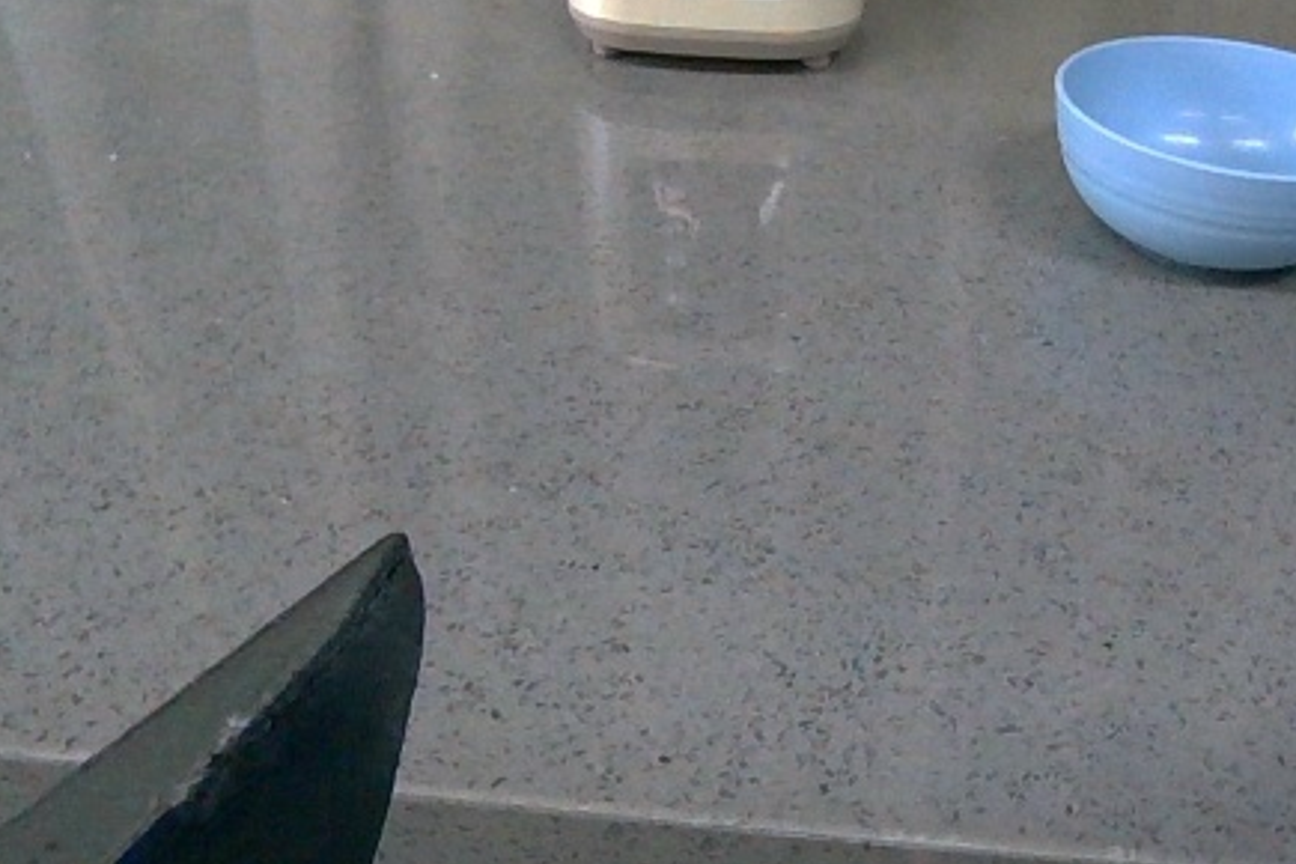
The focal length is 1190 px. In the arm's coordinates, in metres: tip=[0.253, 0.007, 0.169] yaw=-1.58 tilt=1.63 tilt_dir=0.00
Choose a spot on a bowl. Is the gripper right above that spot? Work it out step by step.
Bowl: at (1223, 186)
Spot straight below the gripper: below the picture
Error right in the picture ≈ 0.133 m
Error up in the picture ≈ 0.288 m
Picture right, in the arm's axes = (cos(yaw), sin(yaw)) = (cos(-1.58), sin(-1.58)) = (-0.009, -1.000)
Picture up, in the arm's axes = (-sin(yaw), cos(yaw)) = (1.000, -0.009)
Move = error right × picture right + error up × picture up = 0.133 × (-0.009, -1.000) + 0.288 × (1.000, -0.009) = (0.287, -0.136) m
Goal = tip + move = (0.253, 0.007) + (0.287, -0.136) = (0.540, -0.129) m
Length of the move = √(0.287² + (-0.136)²) = 0.318 m
Lined up (within 0.02 m)? 0.318 ≥ 0.02, so no
